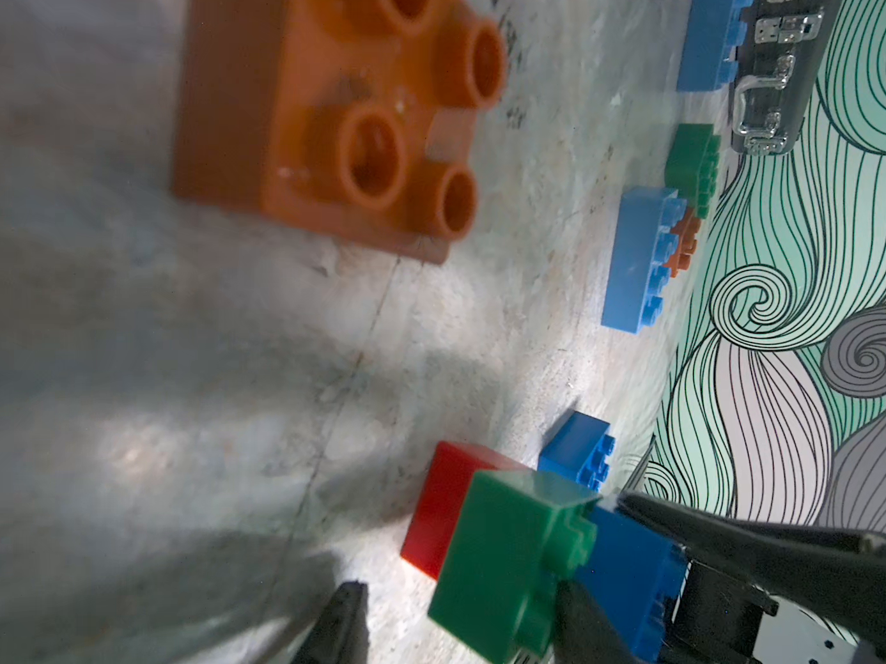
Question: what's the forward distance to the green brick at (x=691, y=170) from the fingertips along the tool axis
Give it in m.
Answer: About 0.222 m, forward only.

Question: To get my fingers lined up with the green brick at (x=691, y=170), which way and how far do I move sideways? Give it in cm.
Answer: Maybe 14.6 cm to the right.

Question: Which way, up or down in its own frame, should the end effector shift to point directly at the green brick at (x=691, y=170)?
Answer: Move the gripper up.

